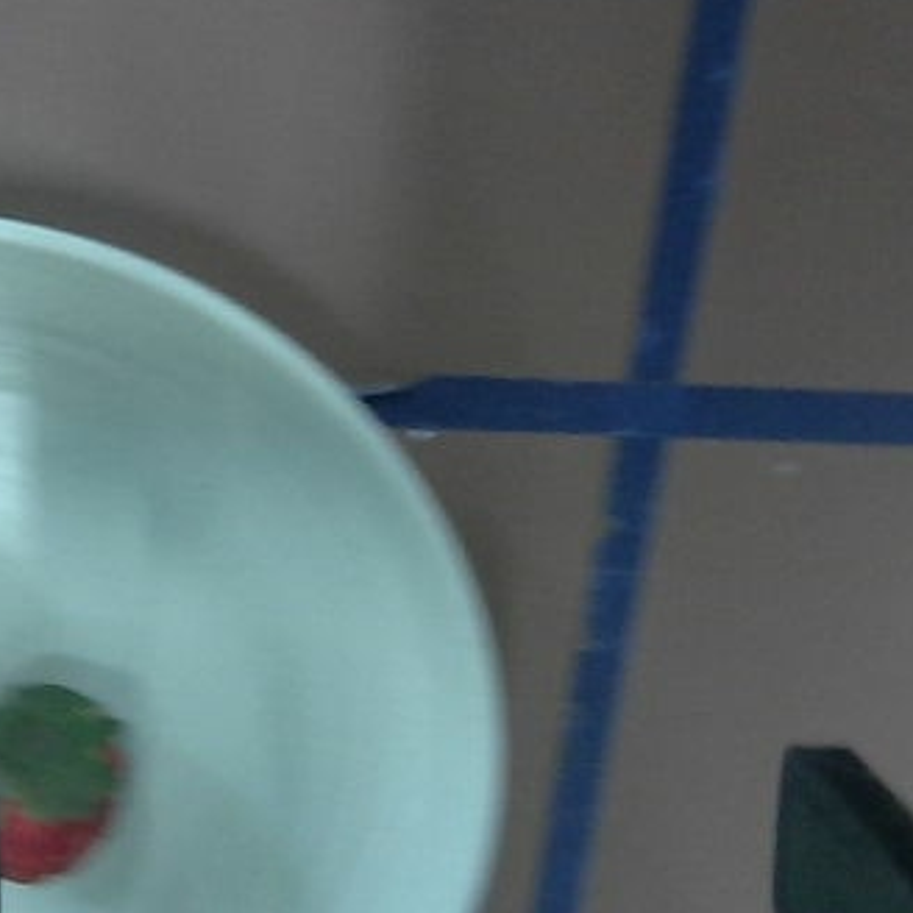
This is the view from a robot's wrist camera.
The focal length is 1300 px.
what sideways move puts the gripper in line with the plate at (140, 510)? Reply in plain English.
From here, 3.8cm left.
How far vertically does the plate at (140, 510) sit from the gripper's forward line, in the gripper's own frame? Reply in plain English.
Move 1.8cm up.
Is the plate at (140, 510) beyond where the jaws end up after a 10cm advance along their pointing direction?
No.
